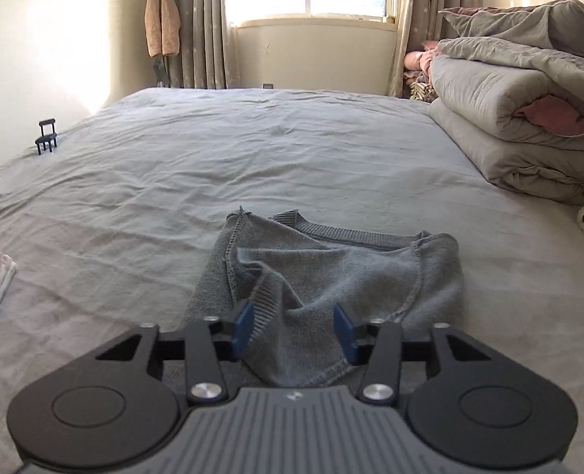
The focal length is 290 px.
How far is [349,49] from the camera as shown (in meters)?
1.87

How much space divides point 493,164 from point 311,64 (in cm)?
198.7

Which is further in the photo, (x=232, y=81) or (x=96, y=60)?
(x=232, y=81)

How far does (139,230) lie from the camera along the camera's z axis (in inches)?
13.23

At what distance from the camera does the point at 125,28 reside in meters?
1.57

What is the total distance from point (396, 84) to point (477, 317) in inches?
81.43

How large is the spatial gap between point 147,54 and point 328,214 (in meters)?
2.50

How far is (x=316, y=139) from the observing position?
609mm

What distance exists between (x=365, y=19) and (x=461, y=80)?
1.77m

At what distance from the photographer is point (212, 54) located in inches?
77.31

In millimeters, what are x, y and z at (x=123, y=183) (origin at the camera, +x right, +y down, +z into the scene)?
(-297, -93, 448)

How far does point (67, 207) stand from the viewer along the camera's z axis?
15.34 inches

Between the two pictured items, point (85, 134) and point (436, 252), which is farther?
point (85, 134)

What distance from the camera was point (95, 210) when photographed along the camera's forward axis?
37.8 centimetres

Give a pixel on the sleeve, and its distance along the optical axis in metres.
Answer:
[290, 310], 0.224 metres

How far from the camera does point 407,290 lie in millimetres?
234

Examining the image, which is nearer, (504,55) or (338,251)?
(338,251)

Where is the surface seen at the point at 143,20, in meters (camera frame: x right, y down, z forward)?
(-1.237, -1.801, 1.693)
